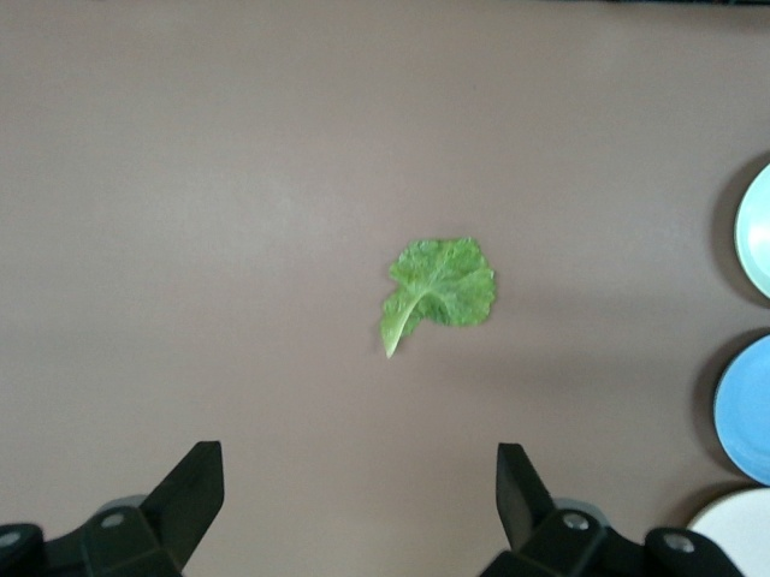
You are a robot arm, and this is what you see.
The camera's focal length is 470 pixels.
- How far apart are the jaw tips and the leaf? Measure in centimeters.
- 42.5 cm
